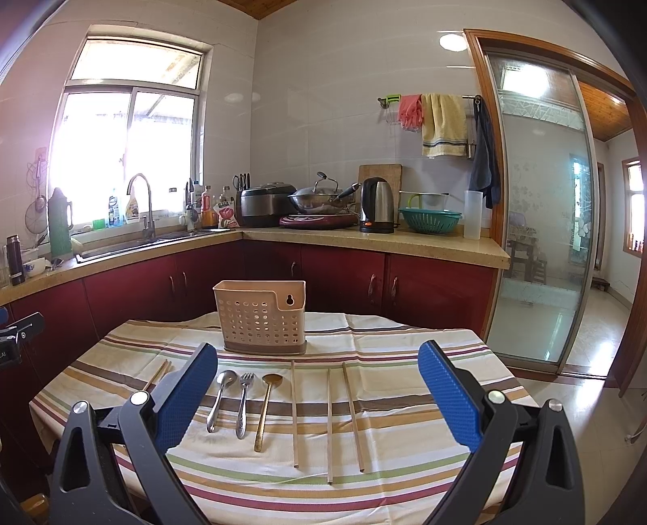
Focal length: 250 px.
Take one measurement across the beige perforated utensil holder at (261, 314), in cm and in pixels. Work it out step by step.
Actual span ≈ 15.9 cm
Edges: (259, 281), (259, 354)
Apparent span = 354 − 281 = 73 px
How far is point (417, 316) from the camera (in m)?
0.808
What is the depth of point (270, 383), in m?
0.413
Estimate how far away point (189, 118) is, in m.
1.408
